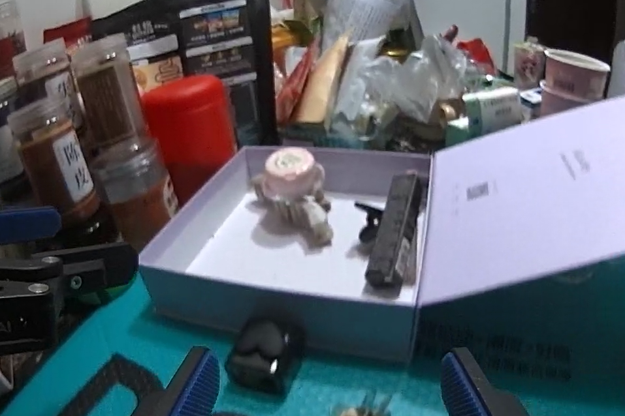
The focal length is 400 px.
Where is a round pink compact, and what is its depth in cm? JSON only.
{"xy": [292, 175], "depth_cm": 37.2}
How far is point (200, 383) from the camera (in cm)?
10.1
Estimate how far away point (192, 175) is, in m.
0.419
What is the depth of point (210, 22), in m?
0.444
